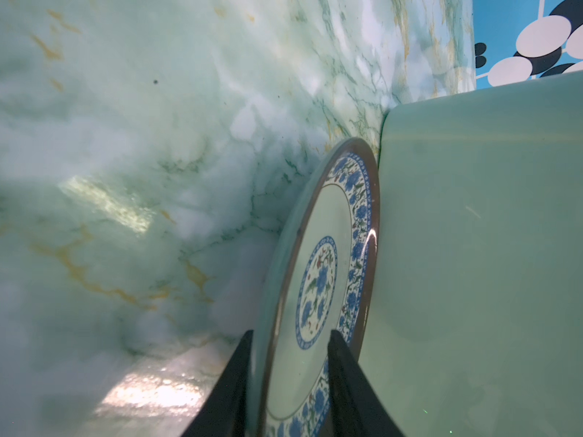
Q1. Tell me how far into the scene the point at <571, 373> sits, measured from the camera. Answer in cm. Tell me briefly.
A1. The point at <571, 373> sits 12.3 cm from the camera.

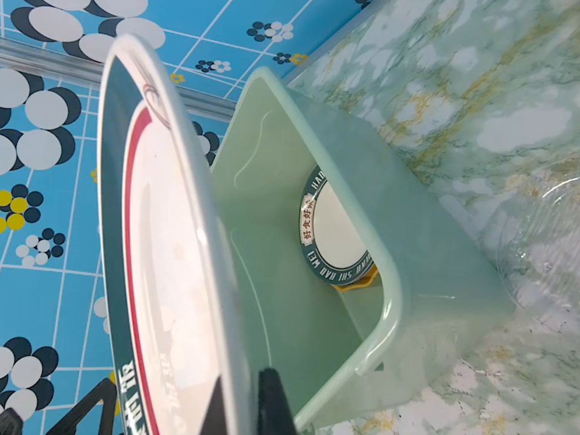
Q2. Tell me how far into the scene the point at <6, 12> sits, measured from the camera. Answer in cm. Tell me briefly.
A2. The point at <6, 12> sits 57.4 cm from the camera.

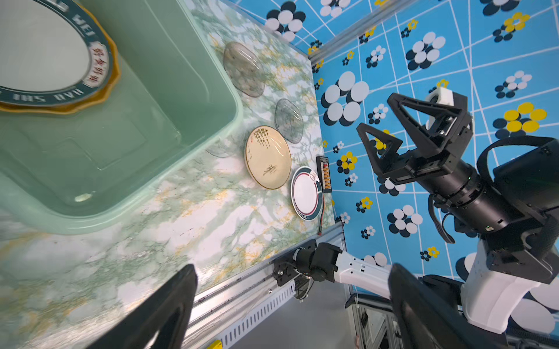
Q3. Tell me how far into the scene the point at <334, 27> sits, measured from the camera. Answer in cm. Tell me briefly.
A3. The point at <334, 27> sits 80.6 cm from the camera.

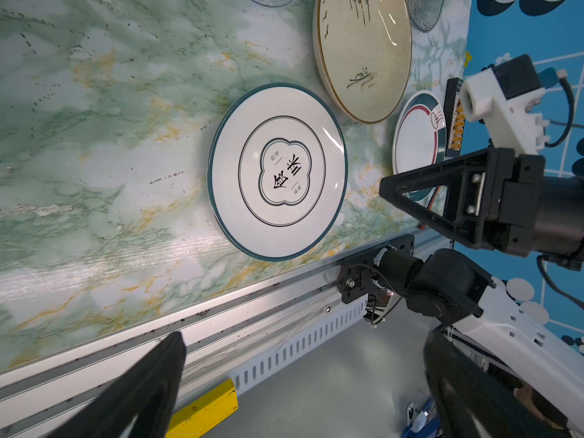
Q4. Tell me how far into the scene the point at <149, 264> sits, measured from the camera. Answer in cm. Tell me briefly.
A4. The point at <149, 264> sits 22.6 cm from the camera.

